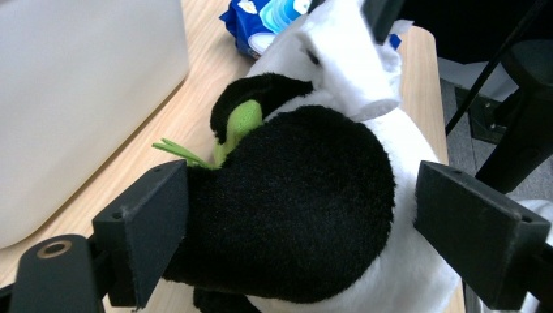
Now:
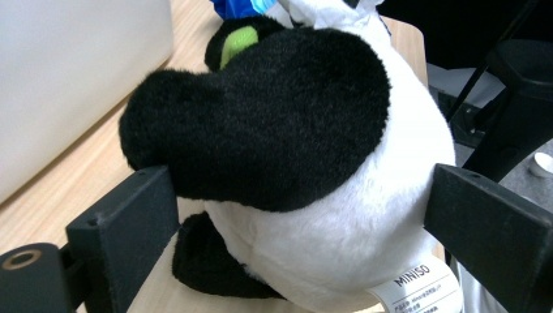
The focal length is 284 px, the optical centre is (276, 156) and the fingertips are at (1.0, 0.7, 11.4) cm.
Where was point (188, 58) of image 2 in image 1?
[203, 76]
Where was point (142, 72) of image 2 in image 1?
[160, 93]
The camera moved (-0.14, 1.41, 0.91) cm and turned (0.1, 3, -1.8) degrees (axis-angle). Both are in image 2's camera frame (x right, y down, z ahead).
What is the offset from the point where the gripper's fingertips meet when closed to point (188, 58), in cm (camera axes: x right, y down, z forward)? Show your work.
Match in image 1: (203, 76)
Lens distortion: small
Without the rotation = (203, 76) rotated by (-0.1, -3, 1.8) degrees = (190, 73)
Shift in y = 73 - 58 = 15 px
Pixels from centre = 73 - 156 = -83 px
Depth = (focal length * move down - pixels from centre * move ahead) / shift = (284 * 1.41 - (-83) * 0.91) / 15 = (400.44 - (-75.53)) / 15 = 475.97 / 15 = 31.7 cm
Right of the camera: about -9.9 cm
Down from the camera: about -11.1 cm
From the fingertips = (right, down, depth) - fingertips = (-9.9, -11.1, 31.7) - (1.0, 0.7, 11.4) = (-10.9, -11.8, 20.3) cm
Would closing now pinch that exact spot? no
